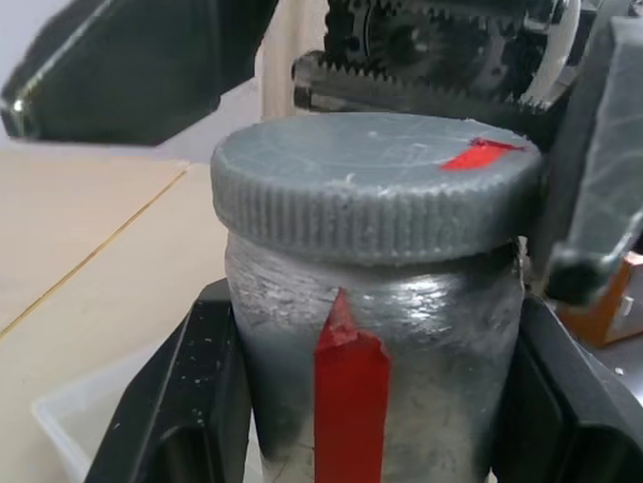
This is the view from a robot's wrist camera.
The scene depth at the grey lid @ (x=373, y=182) is 2.2 in.
Out of the spot at pixel (x=478, y=459) and the spot at pixel (x=621, y=3), closest to the camera is the spot at pixel (x=478, y=459).
The real-world distance between the jar @ (x=360, y=381) and the grey lid @ (x=373, y=182) is approximately 1.0 in.
In this image, the depth of the spot at pixel (x=311, y=467) is roughly 2.9 in.
The picture puts the jar @ (x=360, y=381) at a depth of 2.4 in.
